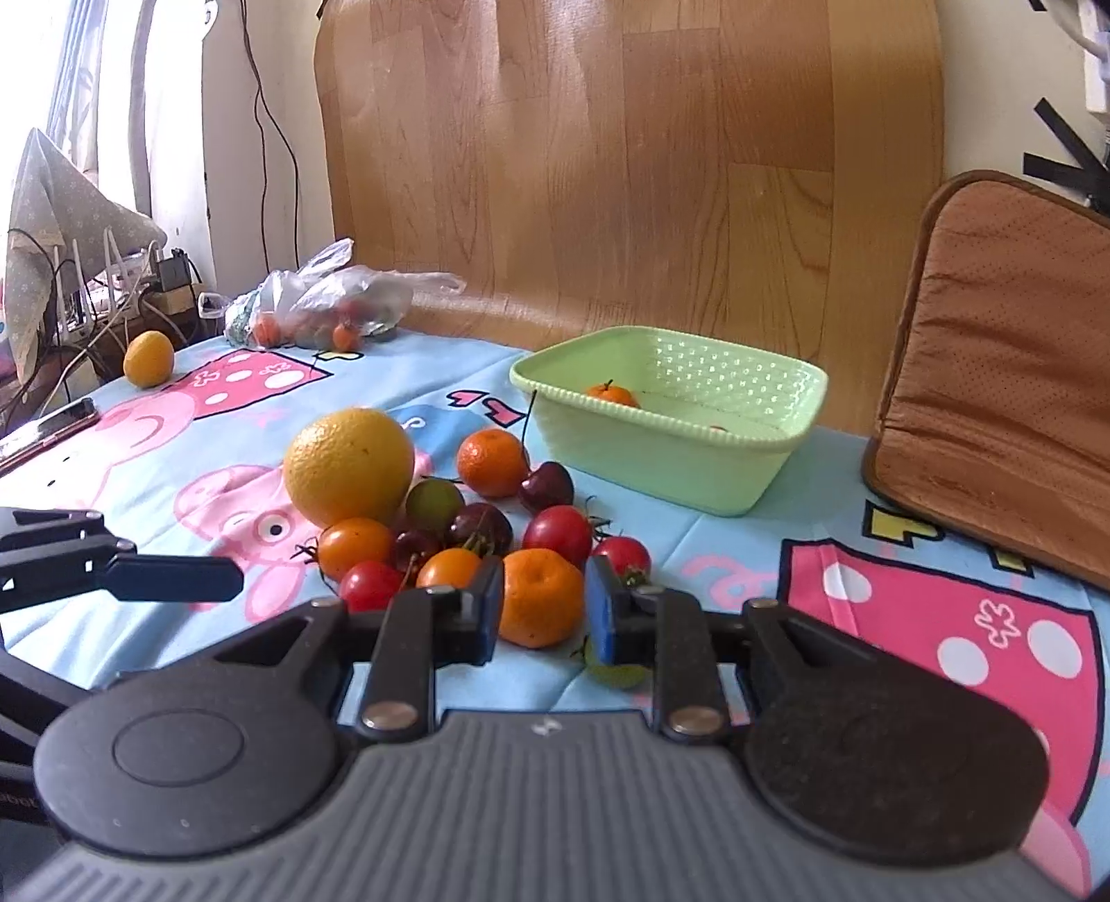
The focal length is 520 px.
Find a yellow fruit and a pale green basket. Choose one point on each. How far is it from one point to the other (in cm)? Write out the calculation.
Yellow fruit: pixel (348, 465), depth ≈ 21.8 cm
Pale green basket: pixel (692, 383), depth ≈ 38.9 cm
Offset in the image plane ≈ 21.0 cm
Depth offset = 38.9 - 21.8 = 17.1 cm
Straight-line distance = √(offset in the image plane² + depth offset²) = √(21.0² + 17.1²) = 27.1 cm
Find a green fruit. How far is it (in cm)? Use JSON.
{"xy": [433, 502], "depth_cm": 23.7}
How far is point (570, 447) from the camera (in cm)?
29.2
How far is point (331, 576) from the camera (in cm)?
20.8
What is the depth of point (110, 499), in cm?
26.8
